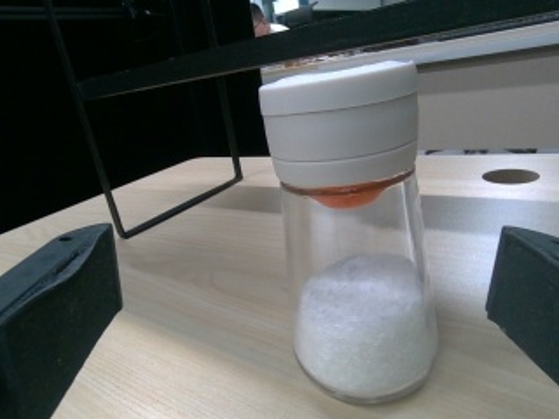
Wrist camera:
> If I drew a straight line from the surface at x=420, y=215 to the surface at x=212, y=316, how long would it be? Measure in millimetres. A rough figure will do. Return JSON.
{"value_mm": 150}
> What distance is the surface at x=161, y=358 from the camera at? Measure in millimetres. A rough figure will do. Return JSON.
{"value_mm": 211}
> Order the surface at x=119, y=61 and the surface at x=224, y=341 by distance to the camera: which is closest? Return JSON.
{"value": "surface at x=224, y=341"}
